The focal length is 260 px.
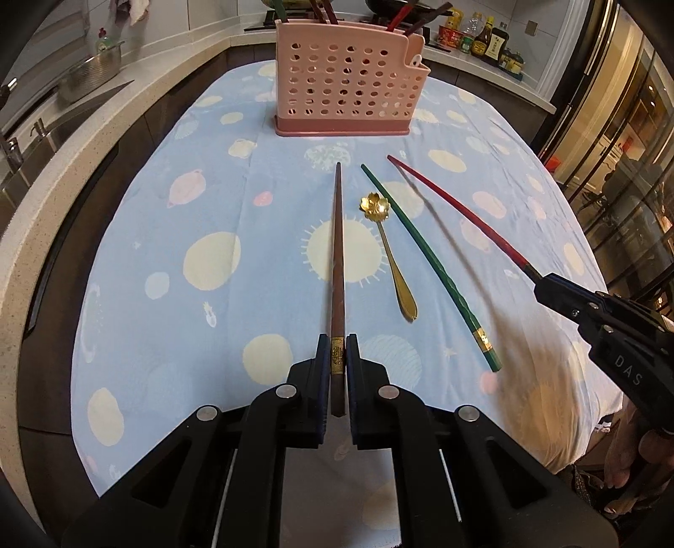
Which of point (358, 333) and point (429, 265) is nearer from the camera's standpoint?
point (358, 333)

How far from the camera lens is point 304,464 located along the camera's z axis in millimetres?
127

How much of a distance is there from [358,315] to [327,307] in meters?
0.02

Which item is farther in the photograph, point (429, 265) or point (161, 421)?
point (429, 265)

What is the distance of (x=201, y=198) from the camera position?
0.713 ft

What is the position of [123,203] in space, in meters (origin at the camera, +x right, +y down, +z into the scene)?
(-0.240, -0.078, 0.208)

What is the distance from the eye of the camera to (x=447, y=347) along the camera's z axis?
177mm

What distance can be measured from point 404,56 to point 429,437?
1.068 feet

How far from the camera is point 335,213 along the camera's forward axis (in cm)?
22.4

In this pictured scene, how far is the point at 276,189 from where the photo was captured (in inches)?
9.11

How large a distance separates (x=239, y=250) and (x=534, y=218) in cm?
35.6

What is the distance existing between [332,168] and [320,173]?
1.5 centimetres

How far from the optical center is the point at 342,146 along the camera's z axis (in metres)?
0.28

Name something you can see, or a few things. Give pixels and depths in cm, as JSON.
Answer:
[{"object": "brown wooden chopstick", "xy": [337, 257], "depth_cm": 19.7}]

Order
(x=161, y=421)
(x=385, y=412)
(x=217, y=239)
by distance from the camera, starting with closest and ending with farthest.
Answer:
(x=385, y=412), (x=161, y=421), (x=217, y=239)

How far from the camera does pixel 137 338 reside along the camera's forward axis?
0.488 ft

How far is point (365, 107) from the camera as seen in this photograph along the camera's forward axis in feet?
0.87

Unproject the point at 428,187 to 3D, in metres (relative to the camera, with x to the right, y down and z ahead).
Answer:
(0.100, -0.094, 0.261)
